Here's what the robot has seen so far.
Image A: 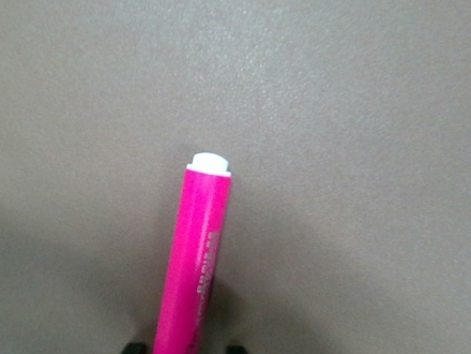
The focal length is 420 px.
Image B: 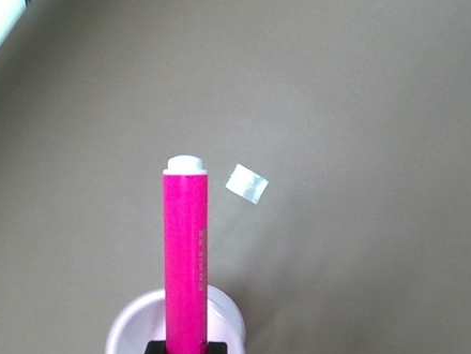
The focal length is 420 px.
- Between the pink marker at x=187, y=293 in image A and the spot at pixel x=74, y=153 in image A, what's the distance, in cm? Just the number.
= 6.3
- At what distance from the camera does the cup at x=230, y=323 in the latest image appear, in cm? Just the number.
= 27.2
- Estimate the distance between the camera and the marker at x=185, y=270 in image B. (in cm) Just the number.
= 13.3
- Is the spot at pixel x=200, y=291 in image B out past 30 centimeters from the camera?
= No
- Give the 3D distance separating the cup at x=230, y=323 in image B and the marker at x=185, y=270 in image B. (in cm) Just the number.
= 15.5
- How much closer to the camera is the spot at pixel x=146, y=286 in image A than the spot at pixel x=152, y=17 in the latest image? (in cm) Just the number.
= 25.9
